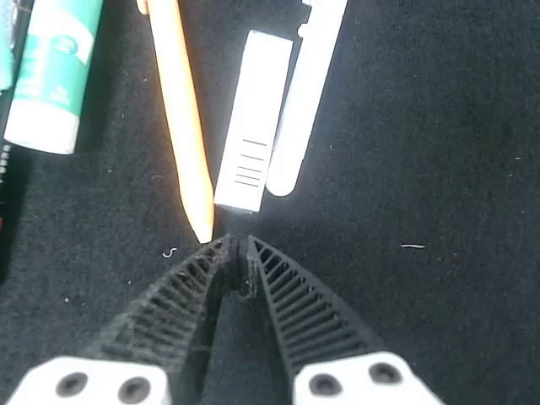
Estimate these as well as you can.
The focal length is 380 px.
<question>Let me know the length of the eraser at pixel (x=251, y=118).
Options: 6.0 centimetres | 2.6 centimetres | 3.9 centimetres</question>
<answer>6.0 centimetres</answer>
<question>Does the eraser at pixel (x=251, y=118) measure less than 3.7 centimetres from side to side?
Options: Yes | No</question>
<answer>Yes</answer>
